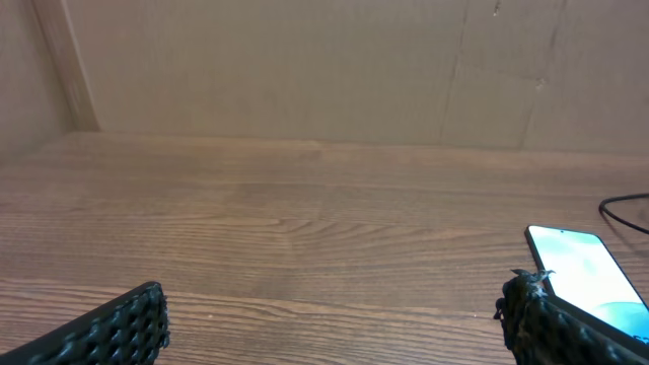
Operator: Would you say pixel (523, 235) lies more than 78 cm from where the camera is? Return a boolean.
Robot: False
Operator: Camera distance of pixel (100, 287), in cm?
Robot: 31 cm.
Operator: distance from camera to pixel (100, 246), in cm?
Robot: 36 cm.
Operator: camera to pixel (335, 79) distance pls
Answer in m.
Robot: 0.57 m.
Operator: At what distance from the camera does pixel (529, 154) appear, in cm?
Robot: 58 cm.
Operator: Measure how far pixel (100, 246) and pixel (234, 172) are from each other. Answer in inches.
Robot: 8 in.
